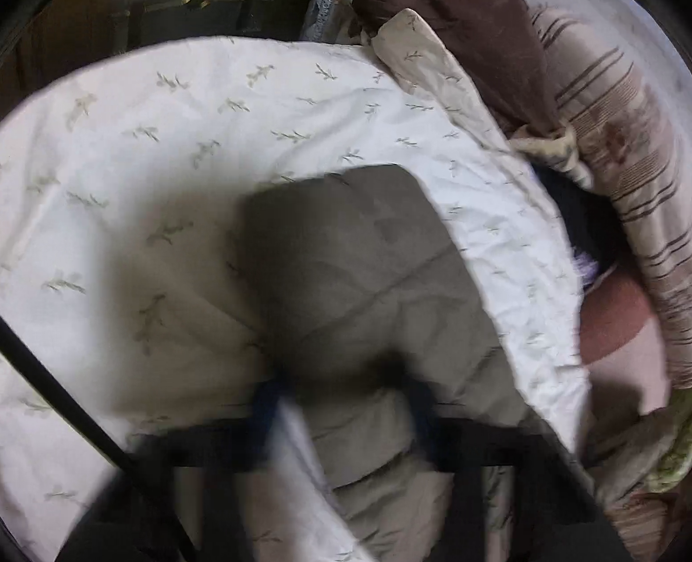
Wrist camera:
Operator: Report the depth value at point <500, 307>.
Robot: 15.7 cm
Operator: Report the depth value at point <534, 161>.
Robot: 24.7 cm
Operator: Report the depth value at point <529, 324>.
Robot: 16.9 cm
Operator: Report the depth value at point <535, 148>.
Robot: 24.3 cm
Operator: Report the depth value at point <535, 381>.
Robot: 15.8 cm
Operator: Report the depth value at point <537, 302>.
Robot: 18.0 cm
